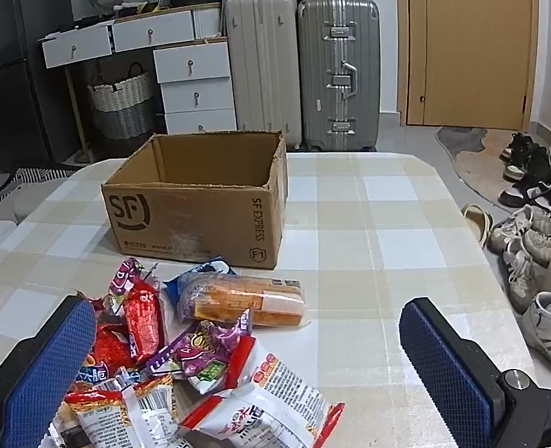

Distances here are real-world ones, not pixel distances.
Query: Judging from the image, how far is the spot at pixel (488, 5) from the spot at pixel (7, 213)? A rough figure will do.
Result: Roughly 328 cm.
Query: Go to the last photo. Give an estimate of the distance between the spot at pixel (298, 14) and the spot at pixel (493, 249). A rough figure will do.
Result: Straight line: 132 cm.
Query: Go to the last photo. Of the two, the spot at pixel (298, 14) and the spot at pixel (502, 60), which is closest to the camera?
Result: The spot at pixel (298, 14) sits closer.
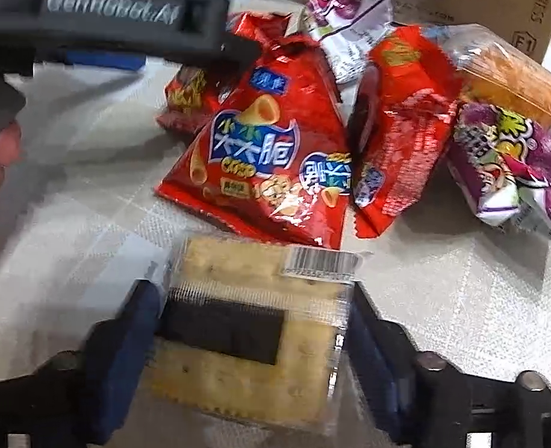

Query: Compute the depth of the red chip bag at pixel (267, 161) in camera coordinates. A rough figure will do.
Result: Approximately 15 cm.
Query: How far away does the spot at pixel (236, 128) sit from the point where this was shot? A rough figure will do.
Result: The camera is 16 cm from the spot at pixel (236, 128).
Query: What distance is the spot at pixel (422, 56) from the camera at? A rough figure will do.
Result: Depth: 13 cm.
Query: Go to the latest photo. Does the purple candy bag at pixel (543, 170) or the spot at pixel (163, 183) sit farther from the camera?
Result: I think the spot at pixel (163, 183).
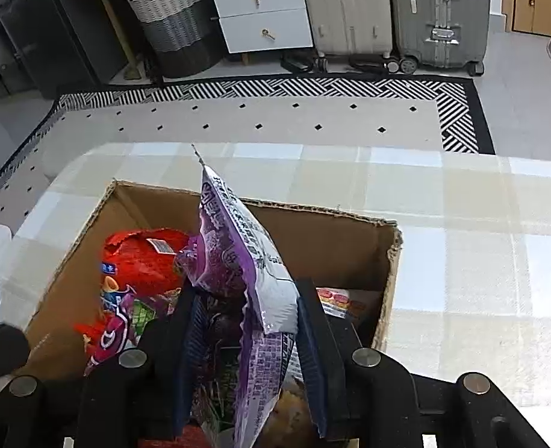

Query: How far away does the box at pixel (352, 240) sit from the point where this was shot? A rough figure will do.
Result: I'd say 21 cm.
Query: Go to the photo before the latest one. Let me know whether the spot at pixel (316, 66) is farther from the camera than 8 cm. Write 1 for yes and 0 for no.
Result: 1
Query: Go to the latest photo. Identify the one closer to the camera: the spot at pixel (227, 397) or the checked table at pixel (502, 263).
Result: The spot at pixel (227, 397), by the look of it.
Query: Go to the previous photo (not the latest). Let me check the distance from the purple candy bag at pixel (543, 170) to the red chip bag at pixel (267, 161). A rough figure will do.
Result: They're about 12 cm apart.
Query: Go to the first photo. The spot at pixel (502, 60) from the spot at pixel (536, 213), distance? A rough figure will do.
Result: About 148 cm.
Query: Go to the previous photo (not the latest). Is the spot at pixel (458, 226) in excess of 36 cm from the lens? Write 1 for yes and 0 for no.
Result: 0
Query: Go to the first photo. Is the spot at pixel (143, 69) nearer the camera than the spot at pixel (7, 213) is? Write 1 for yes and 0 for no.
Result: 0
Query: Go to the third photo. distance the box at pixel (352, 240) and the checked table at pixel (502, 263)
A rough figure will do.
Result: About 17 cm, straight-line.
